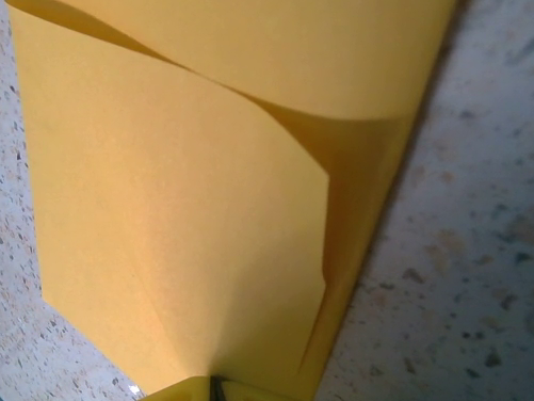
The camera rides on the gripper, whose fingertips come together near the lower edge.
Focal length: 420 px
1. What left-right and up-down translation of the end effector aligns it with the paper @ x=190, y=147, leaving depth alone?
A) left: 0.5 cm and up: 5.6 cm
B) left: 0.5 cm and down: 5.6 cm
A
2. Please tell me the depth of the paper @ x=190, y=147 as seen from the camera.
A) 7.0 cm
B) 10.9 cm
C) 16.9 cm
A
